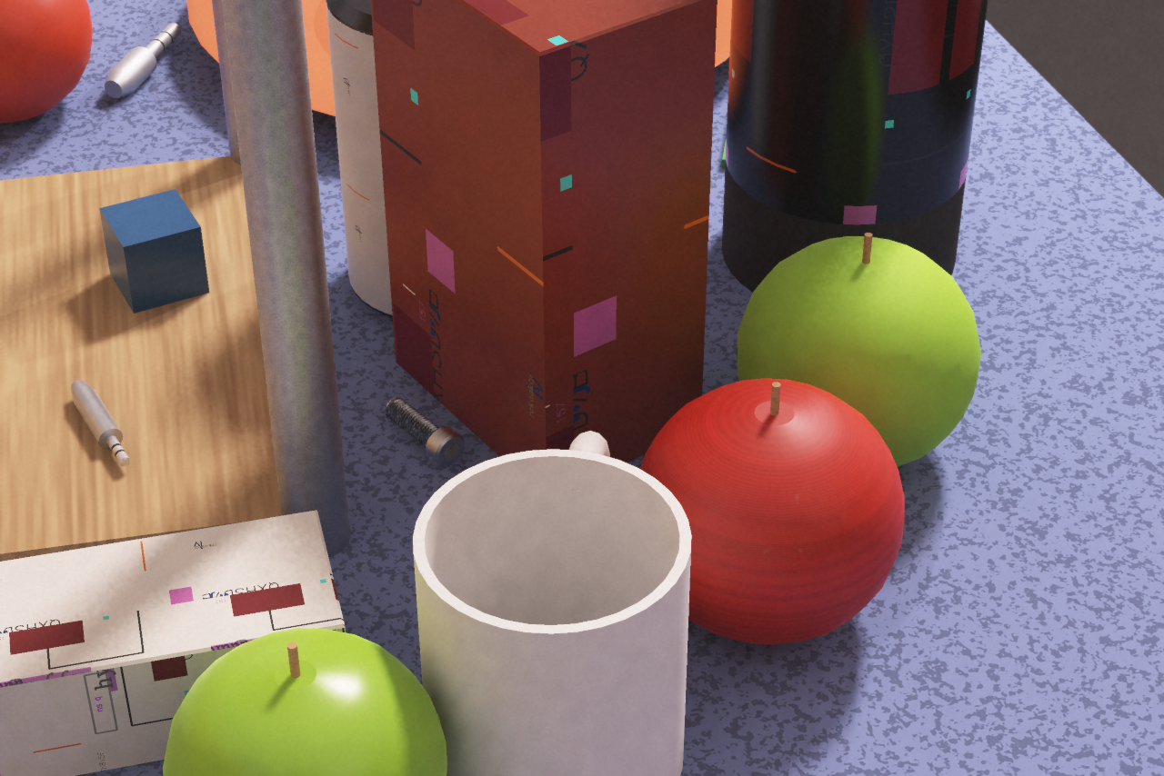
**Question:** Is the spot at <849, 329> located more distant from the camera compared to the spot at <204, 688>? Yes or no?
**Answer:** yes

**Question:** how far is it the mug @ <556, 571> to the plug @ <99, 420>
(Unit: mm)
**Answer:** 179 millimeters

**Question:** Which one is more distant from the lens: the mug @ <556, 571> or the block @ <155, 250>?
**Answer:** the block

**Question:** What is the distance between the bolt @ <426, 432> and the block @ <155, 250>, measured point to point in mm?
**Answer:** 124 millimeters

**Question:** Tell me the distance between the spot at <849, 329> and the spot at <43, 306>. (Unit: mm)
**Answer:** 294 millimeters

**Question:** Estimate the real-world distance between the spot at <729, 230> and the spot at <204, 688>. (Unit: mm)
**Answer:** 320 millimeters

**Question:** Could you work out the distance between the spot at <1090, 477> and the spot at <366, 378> in mm?
**Answer:** 248 millimeters

**Question:** For this image, determine the depth of the bolt @ <426, 432>. (Unit: mm)
**Answer:** 712 millimeters

